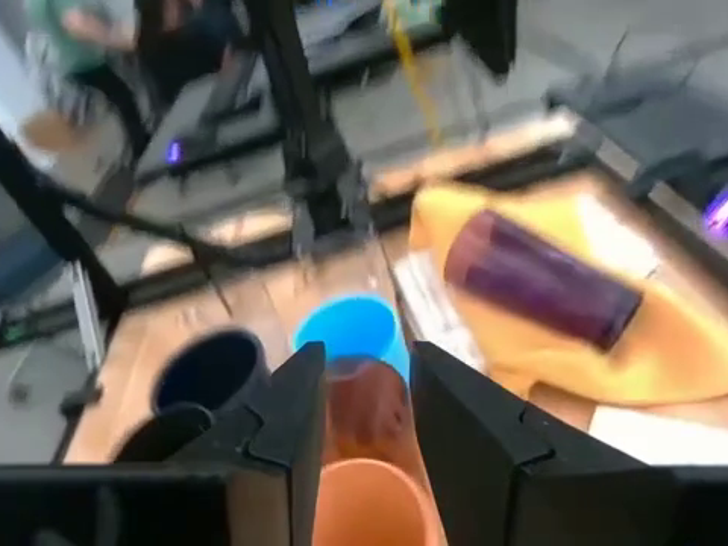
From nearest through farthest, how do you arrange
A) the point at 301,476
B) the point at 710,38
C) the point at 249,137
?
1. the point at 301,476
2. the point at 249,137
3. the point at 710,38

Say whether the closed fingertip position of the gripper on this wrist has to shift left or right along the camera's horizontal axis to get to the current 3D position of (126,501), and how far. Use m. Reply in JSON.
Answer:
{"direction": "left", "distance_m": 0.019}

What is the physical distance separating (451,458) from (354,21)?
3.667 feet

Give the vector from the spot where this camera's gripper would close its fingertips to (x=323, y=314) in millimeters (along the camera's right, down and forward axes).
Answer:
(-36, 16, 301)

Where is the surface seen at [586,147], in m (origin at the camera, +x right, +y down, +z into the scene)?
(0.307, -0.174, 0.704)

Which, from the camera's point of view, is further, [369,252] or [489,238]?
[369,252]

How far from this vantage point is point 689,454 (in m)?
0.38

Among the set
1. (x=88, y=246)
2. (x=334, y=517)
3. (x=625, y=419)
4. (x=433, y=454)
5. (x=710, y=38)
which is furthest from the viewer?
(x=710, y=38)

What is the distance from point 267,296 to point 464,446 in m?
0.61

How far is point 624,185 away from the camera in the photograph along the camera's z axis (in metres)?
0.61

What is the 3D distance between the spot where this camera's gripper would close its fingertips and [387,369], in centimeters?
22.7

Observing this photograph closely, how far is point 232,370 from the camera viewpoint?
42.6 centimetres

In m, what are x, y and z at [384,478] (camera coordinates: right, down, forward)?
(0.010, 0.103, 0.245)

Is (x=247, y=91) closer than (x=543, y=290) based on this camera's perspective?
No

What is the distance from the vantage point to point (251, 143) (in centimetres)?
103.2

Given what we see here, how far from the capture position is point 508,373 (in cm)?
44.0

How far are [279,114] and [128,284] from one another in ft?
1.32

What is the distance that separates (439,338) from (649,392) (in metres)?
0.18

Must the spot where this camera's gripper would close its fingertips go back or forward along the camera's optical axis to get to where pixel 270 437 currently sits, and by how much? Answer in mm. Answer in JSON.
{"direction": "back", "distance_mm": 46}

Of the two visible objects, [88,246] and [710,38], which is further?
[710,38]

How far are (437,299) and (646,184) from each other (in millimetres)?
292

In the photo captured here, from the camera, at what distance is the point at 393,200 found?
2.482ft

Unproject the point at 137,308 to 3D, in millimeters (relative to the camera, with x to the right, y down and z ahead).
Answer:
(-356, 56, 741)

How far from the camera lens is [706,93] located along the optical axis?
1.12 metres

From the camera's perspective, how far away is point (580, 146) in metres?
0.71

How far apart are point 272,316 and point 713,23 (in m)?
3.43

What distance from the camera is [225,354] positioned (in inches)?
16.66
